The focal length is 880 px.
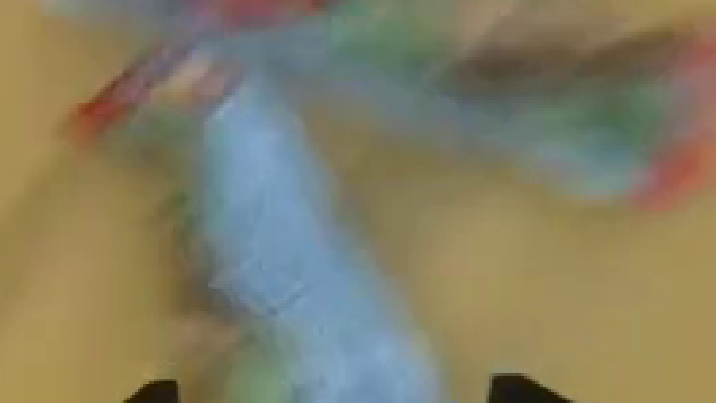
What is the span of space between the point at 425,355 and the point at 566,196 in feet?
0.145

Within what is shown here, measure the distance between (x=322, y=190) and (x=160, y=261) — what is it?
37mm

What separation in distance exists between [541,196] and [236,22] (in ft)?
0.236

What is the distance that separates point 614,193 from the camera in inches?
7.47

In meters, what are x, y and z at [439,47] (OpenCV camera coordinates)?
(0.015, -0.031, 0.181)

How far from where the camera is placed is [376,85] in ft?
0.590

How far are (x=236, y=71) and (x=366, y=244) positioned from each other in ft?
0.144

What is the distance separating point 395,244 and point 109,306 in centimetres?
6.1

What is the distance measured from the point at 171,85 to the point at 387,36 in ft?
0.145

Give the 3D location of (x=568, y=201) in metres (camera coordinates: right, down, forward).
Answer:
(0.043, 0.000, 0.188)

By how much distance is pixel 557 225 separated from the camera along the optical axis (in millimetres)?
189

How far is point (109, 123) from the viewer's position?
6.84 inches

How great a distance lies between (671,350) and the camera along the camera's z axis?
0.196m

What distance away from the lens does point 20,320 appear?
0.176 m

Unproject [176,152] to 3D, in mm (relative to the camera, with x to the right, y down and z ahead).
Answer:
(-37, -10, 176)

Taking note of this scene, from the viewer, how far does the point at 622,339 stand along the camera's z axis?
0.194m

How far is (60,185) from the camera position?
17.4cm

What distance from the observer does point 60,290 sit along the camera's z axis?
177 mm
